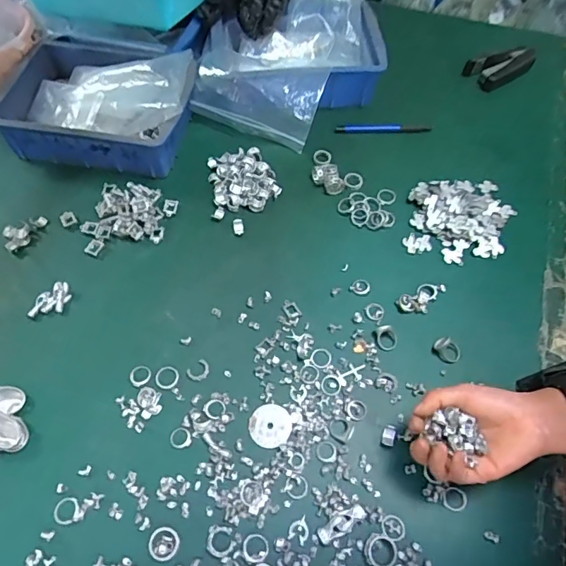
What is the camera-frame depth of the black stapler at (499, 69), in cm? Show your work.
Opposite edges: (462, 76), (535, 56)
Actual size across the line of sight ≈ 12.8 cm
Apparent size = √((535 - 462)² + (76 - 56)²) = 76 px
Focal length ≈ 480 px
Depth = focal length × actual size / apparent size = 480 × 12.8 / 76 = 80.8 cm
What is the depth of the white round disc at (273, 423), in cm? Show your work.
Opposite edges: (270, 403), (270, 449)
Actual size across the line of sight ≈ 4.7 cm
Apparent size = 449 - 403 = 46 px
Depth = focal length × actual size / apparent size = 480 × 4.7 / 46 = 49.0 cm
